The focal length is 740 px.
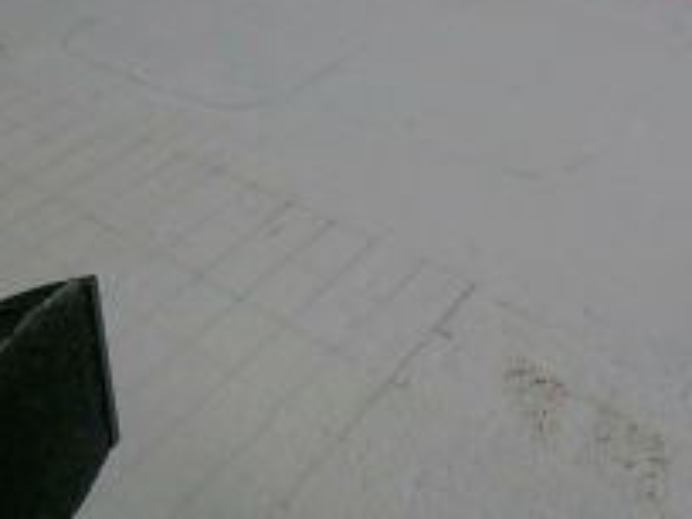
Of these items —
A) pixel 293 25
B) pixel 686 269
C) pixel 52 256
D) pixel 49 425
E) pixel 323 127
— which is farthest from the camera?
pixel 293 25

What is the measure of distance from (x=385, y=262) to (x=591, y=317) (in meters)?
0.07

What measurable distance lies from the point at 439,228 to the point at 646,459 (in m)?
0.11

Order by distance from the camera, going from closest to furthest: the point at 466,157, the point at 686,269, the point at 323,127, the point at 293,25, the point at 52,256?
the point at 686,269 < the point at 52,256 < the point at 466,157 < the point at 323,127 < the point at 293,25

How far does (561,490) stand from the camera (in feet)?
0.59

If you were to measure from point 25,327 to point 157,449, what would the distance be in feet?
0.41

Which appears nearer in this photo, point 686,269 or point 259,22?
point 686,269

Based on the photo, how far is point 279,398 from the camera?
8.14 inches

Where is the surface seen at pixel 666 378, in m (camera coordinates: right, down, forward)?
(0.091, 0.034, 0.204)

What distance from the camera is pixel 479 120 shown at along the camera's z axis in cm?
31.1

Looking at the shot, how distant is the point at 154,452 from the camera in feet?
0.64

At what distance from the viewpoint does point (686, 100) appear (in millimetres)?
316

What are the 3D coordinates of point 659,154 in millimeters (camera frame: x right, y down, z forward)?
(124, -42, 286)

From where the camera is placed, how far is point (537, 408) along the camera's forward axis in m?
0.20

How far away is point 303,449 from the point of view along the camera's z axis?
0.19 m

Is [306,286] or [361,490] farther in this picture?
[306,286]

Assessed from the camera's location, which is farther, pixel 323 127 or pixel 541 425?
pixel 323 127

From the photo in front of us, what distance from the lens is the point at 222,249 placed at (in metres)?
0.26

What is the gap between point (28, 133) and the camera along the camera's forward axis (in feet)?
1.05

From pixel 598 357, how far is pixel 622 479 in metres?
0.04

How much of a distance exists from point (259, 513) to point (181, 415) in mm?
39

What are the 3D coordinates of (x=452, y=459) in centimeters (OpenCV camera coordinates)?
(2.8, 5.2, 18.8)

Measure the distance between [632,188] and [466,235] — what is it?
0.228 feet
